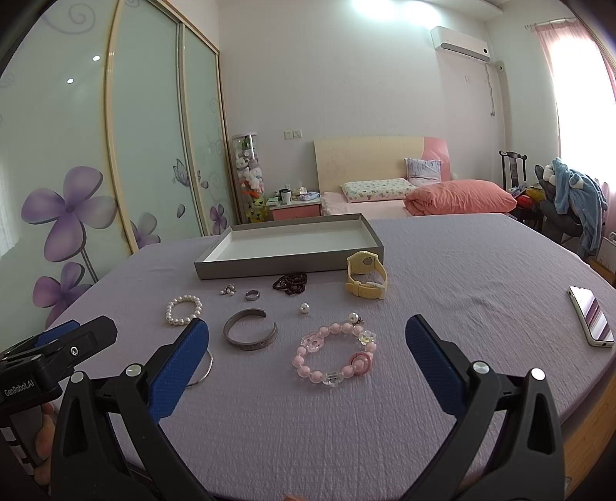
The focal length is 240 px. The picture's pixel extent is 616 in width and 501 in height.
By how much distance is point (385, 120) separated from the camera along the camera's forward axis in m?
2.11

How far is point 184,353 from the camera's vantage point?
0.264ft

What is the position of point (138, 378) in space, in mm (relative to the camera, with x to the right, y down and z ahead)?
(-56, 43, 55)

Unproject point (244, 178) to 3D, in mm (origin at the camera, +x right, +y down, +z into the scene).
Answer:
(-607, -689, 2162)

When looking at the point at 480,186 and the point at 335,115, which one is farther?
the point at 335,115

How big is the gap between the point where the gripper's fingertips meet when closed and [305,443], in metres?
0.11

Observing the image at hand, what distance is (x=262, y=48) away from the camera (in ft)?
5.89

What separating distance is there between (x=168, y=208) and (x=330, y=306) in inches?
51.29

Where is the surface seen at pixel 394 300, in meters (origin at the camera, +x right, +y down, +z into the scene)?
(0.114, 0.065, 0.291)

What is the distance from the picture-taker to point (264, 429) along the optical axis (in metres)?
0.15

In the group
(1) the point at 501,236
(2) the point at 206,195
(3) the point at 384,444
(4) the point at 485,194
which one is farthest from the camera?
(2) the point at 206,195

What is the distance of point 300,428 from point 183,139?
5.778ft

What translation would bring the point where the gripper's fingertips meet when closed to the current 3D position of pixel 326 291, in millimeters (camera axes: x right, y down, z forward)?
(26, 21, 203)

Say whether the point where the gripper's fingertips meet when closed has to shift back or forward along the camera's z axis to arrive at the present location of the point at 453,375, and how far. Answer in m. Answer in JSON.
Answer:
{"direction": "back", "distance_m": 0.069}

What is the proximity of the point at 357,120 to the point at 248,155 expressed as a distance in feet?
3.76

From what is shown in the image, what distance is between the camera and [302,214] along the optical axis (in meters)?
2.15

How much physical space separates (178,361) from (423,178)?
2501mm

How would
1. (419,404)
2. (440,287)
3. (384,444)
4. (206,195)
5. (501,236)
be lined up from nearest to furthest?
(384,444), (419,404), (440,287), (501,236), (206,195)

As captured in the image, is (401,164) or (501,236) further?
(401,164)

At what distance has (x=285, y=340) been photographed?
0.25m

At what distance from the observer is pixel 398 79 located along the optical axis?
191.4cm

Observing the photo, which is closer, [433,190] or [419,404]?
[419,404]

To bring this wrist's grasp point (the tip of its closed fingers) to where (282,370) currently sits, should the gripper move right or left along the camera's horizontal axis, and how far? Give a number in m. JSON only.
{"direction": "left", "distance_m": 0.025}

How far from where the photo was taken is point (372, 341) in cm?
22.5

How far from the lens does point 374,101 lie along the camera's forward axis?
203.2 centimetres

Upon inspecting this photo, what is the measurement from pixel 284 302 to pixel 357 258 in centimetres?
12.2

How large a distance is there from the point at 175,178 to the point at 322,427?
5.110 ft
